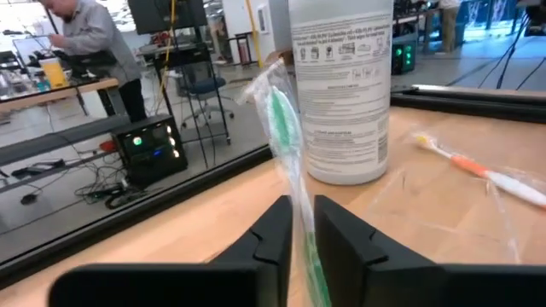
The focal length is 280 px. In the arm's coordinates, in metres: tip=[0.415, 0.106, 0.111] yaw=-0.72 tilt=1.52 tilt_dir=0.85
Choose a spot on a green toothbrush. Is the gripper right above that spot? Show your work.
Green toothbrush: pixel (281, 115)
Spot straight below the gripper: (300, 204)
Error right in the picture ≈ -0.004 m
Error up in the picture ≈ 0.018 m
Picture right, in the arm's axes = (cos(yaw), sin(yaw)) = (cos(-0.72), sin(-0.72)) = (0.752, -0.659)
Picture up, in the arm's axes = (-sin(yaw), cos(yaw)) = (0.659, 0.752)
Move = error right × picture right + error up × picture up = -0.004 × (0.752, -0.659) + 0.018 × (0.659, 0.752) = (0.009, 0.016) m
New position = tip + move = (0.415, 0.106) + (0.009, 0.016) = (0.424, 0.122) m
Distance to move = √(0.009² + 0.016²) = 0.018 m
Lined up (within 0.02 m)? 0.018 < 0.02, so yes
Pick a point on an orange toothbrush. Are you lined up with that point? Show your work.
Orange toothbrush: pixel (478, 169)
Spot straight below the gripper: (300, 204)
Error right in the picture ≈ 0.213 m
Error up in the picture ≈ 0.189 m
Picture right, in the arm's axes = (cos(yaw), sin(yaw)) = (cos(-0.72), sin(-0.72)) = (0.752, -0.659)
Picture up, in the arm's axes = (-sin(yaw), cos(yaw)) = (0.659, 0.752)
Move = error right × picture right + error up × picture up = 0.213 × (0.752, -0.659) + 0.189 × (0.659, 0.752) = (0.285, 0.002) m
New position = tip + move = (0.415, 0.106) + (0.285, 0.002) = (0.700, 0.108) m
Distance to move = √(0.285² + 0.002²) = 0.285 m
Lined up (within 0.02 m)? 0.285 ≥ 0.02, so no
